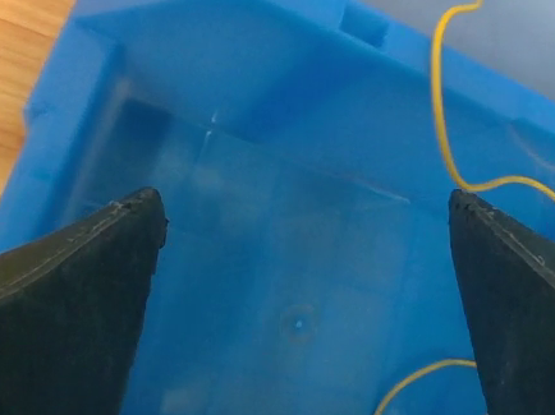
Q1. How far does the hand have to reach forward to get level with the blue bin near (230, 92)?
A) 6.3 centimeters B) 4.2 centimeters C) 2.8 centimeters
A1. B) 4.2 centimeters

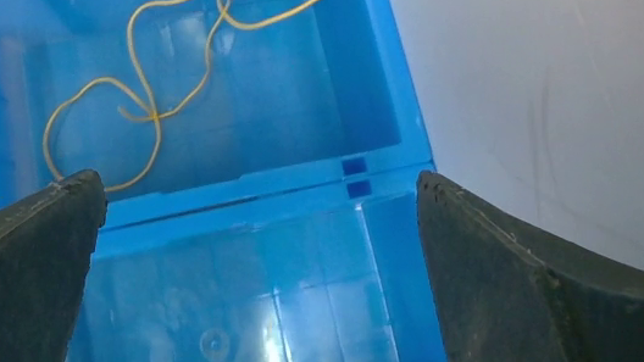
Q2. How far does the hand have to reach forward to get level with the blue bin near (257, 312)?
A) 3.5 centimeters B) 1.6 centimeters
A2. A) 3.5 centimeters

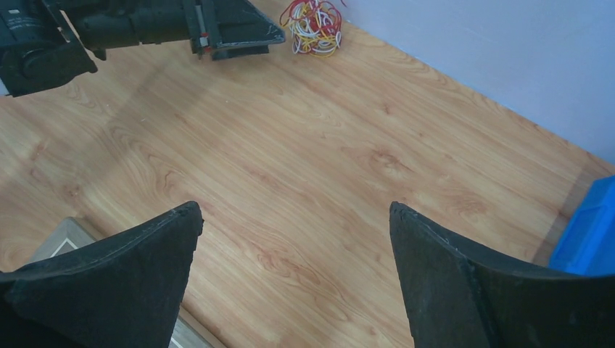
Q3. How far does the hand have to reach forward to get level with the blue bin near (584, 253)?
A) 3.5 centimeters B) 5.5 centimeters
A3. B) 5.5 centimeters

